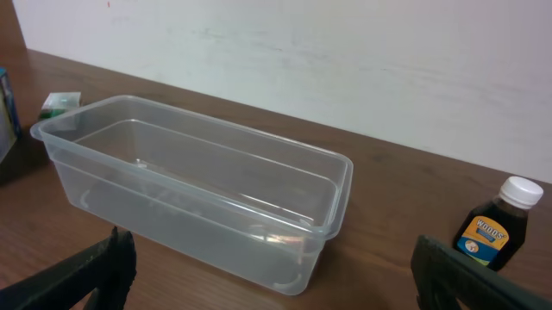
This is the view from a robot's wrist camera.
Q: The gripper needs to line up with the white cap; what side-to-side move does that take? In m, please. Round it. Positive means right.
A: +0.24
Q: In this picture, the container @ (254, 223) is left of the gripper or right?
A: left
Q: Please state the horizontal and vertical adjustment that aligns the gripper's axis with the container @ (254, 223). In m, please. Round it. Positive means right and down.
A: [-0.02, +0.08]
